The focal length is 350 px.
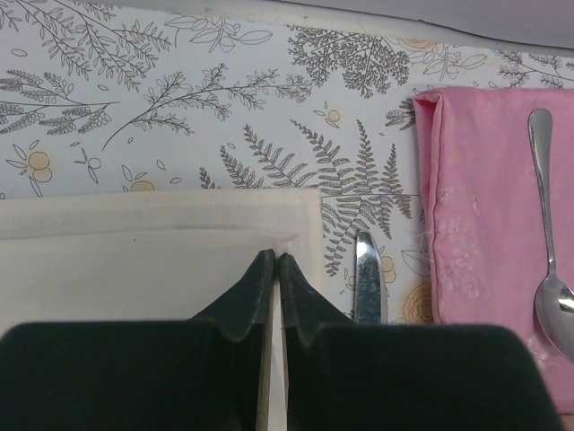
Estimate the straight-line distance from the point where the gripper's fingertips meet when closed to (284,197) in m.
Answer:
0.073

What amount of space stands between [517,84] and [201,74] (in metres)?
0.217

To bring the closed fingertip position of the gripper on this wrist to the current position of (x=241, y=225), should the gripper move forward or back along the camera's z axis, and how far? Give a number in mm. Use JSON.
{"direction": "forward", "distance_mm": 61}

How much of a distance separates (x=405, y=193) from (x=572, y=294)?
13.6cm

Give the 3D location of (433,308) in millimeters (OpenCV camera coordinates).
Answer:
(95, 55, 216)

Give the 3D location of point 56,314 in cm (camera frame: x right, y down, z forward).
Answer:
(-12.3, 5.3, 19.2)

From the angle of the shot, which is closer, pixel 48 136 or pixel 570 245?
pixel 48 136

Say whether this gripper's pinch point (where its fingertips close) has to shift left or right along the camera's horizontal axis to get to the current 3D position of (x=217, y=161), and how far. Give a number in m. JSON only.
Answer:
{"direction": "left", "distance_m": 0.036}

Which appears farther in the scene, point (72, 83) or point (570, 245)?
point (570, 245)

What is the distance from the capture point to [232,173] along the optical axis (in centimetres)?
21.1

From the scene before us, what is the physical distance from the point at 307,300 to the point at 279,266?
3.5 centimetres

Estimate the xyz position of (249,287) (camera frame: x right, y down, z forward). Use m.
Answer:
(-0.009, 0.020, 0.102)

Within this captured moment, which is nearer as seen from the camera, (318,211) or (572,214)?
(318,211)

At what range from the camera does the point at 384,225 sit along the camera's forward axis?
0.738 ft

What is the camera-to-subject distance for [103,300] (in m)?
0.196

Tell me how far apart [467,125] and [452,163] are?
3.0cm

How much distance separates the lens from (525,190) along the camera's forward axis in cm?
23.7

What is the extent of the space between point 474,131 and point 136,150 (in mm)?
208

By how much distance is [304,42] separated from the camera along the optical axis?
22.1 centimetres

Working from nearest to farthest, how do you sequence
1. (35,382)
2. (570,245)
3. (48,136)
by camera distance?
(35,382), (48,136), (570,245)

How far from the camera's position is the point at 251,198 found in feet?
0.695

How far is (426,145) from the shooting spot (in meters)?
0.221

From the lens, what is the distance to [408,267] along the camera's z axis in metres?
0.227

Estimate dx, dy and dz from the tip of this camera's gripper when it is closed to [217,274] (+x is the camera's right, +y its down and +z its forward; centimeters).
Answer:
(-3.5, 1.5, 5.7)

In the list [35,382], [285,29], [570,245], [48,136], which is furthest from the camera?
[570,245]

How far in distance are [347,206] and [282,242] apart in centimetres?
4.7

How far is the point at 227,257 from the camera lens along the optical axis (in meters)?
0.209
